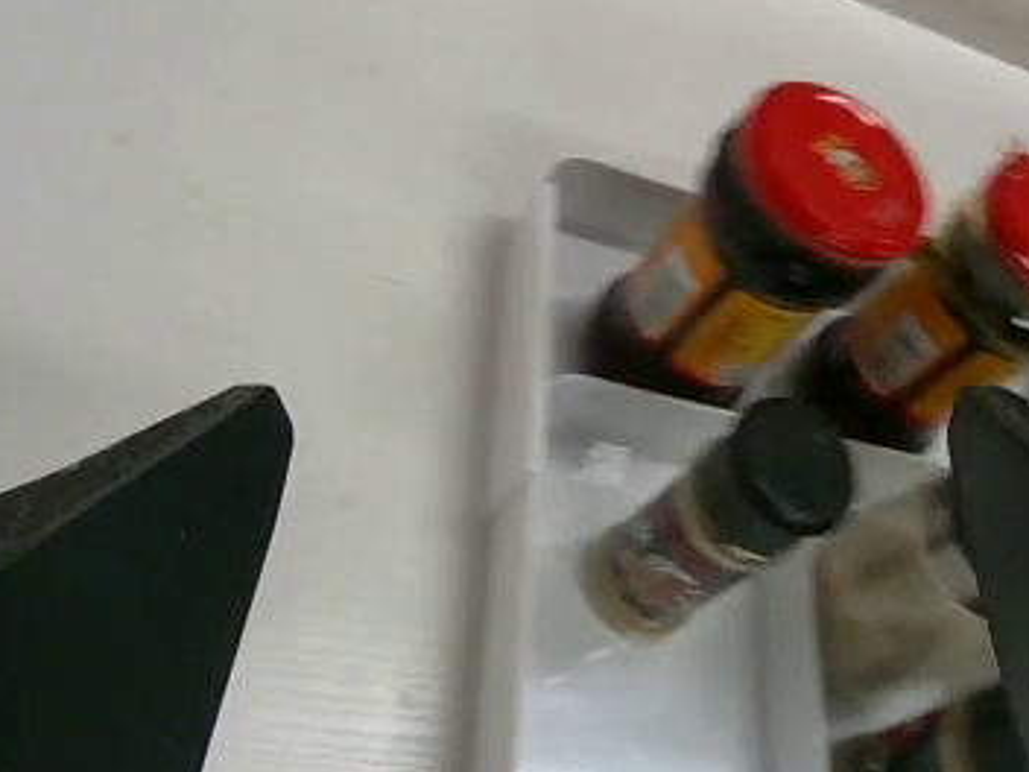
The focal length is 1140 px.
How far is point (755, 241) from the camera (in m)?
0.34
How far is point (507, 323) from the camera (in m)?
0.41
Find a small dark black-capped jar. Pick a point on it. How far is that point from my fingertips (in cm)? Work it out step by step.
Where the fingertips would meet: at (614, 412), depth ≈ 14.9 cm
Small dark black-capped jar: at (773, 486), depth ≈ 30.0 cm
Forward = object depth - fingertip depth = 30.0 - 14.9 = 15.1 cm
Right of the fingertips ≈ 3.7 cm
Down from the fingertips ≈ 3.6 cm
Straight-line distance = √(forward² + right² + down²) = √(15.1² + 3.7² + 3.6²) = 16.0 cm
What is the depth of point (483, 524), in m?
0.38
